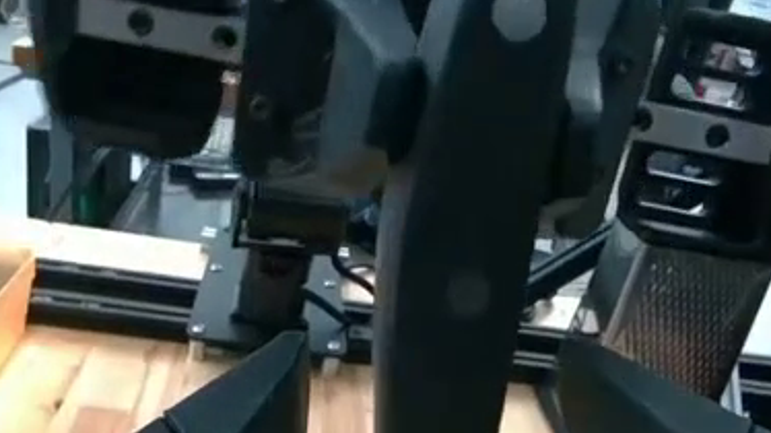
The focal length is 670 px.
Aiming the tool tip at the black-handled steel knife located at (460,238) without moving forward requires 1 mm right and 28 mm up.
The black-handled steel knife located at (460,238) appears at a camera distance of 87 mm.
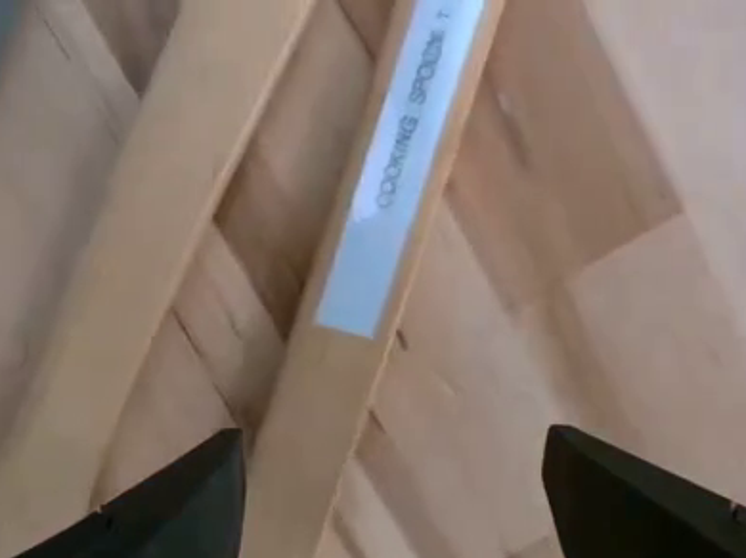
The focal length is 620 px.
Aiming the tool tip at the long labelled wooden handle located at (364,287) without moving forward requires 7 mm left and 22 mm up.
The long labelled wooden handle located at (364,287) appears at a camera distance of 126 mm.
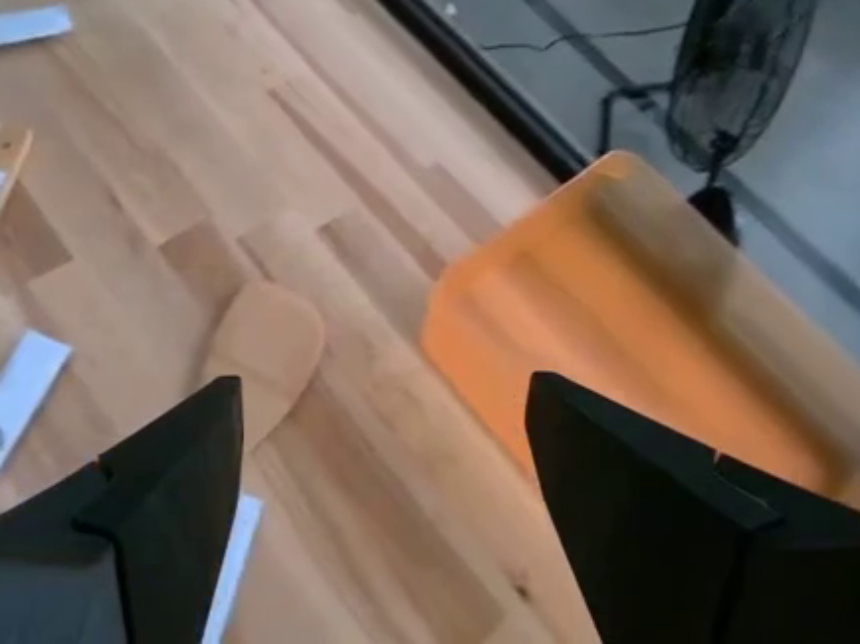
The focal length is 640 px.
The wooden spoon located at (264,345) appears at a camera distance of 381 mm.
